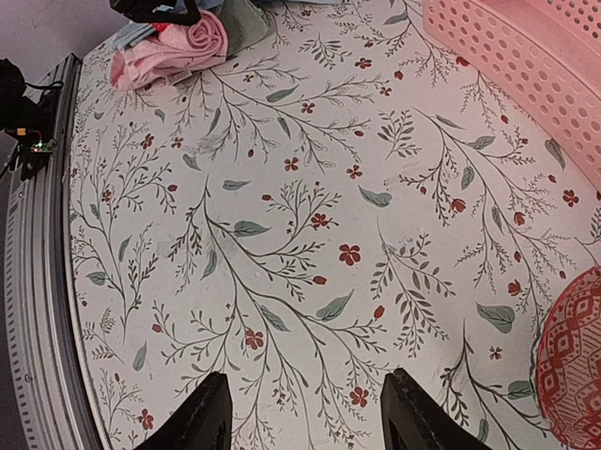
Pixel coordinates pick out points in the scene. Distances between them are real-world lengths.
Operator: I'd like to know the distance between pixel (x=508, y=318) and pixel (x=142, y=247).
Robot: ~31.6 centimeters
Operator: Judging from the image, how far is pixel (x=464, y=280) from pixel (x=535, y=327)?
Robot: ~7.0 centimeters
Operator: If I'm looking through this camera, how far away is pixel (x=464, y=280)?
Robot: ~20.9 centimeters
Operator: Pixel (x=320, y=67) — depth?
Robot: ~30.5 centimeters
Operator: how far is it pixel (x=238, y=102) to pixel (x=320, y=67)
Robot: ~9.3 centimeters
Operator: Pixel (x=524, y=99) farther than pixel (x=508, y=318) by?
Robot: ~3.8 centimeters
Operator: Depth reading at pixel (x=238, y=102)?
Robot: ~31.1 centimeters
Operator: What's the distance from my viewpoint to pixel (x=535, y=327)?
Robot: ~18.3 centimeters
